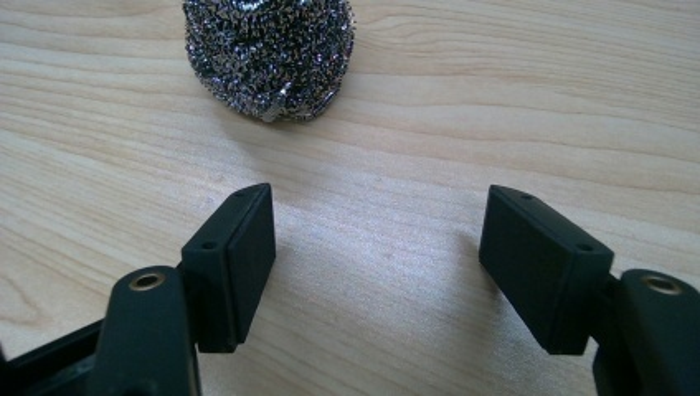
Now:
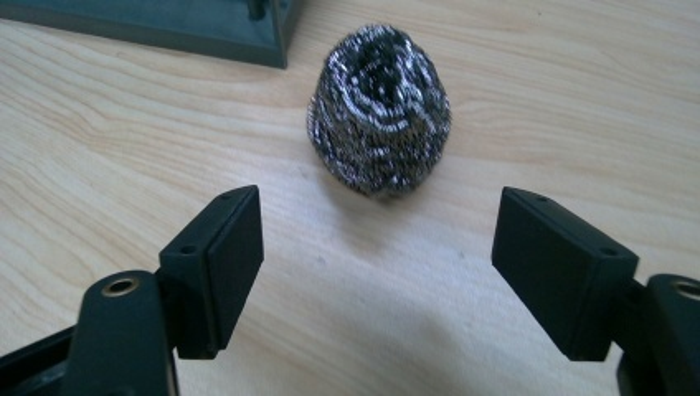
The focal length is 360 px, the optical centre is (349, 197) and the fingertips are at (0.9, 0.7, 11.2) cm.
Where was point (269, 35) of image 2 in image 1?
out of view
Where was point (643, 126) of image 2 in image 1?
[578, 29]
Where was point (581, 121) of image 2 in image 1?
[512, 28]
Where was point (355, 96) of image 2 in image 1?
out of view
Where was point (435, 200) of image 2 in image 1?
[347, 123]
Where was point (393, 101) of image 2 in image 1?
out of view
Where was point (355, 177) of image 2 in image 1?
[239, 95]
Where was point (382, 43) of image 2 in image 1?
out of view
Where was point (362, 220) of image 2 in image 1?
[260, 152]
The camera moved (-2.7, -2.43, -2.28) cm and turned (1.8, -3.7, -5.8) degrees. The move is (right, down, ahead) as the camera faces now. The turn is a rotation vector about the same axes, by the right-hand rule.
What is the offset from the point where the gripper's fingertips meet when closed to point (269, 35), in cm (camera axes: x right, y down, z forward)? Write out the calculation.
In image 1: out of view, so can't triangulate
Depth by eye ≈ 19.0 cm
Right of the camera = (x - centre x) · depth / focal length = (269 - 349) · 19.0 / 360 = -4.2 cm
Down from the camera = (y - centre y) · depth / focal length = (35 - 197) · 19.0 / 360 = -8.6 cm
Offset = (right, down, depth) - fingertips = (-4.2, -8.6, 19.0) - (0.9, 0.7, 11.2) = (-5.1, -9.3, 7.8) cm
Between the fingers? no
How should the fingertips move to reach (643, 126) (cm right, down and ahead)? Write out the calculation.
In image 1: (578, 29)
Lens distortion: small
Corrected for the turn = (578, 29) rotated by (-1.8, 3.7, 5.8) degrees = (625, 61)
Parallax in y = 61 - 126 = -65 px
Pixels from centre = 61 - 197 = -136 px
Depth = (focal length · move down - pixels from centre · move ahead) / parallax = (360 · (-2.43) - (-136) · (-2.28)) / (-65) = (-874.8 - 310.08) / (-65) = -1184.88 / (-65) = 18.2 cm
Right of the camera ≈ 15.0 cm
Down from the camera ≈ -3.7 cm
Offset = (right, down, depth) - fingertips = (15.0, -3.7, 18.2) - (0.9, 0.7, 11.2) = (14.1, -4.4, 7.0) cm
Between the fingers? no
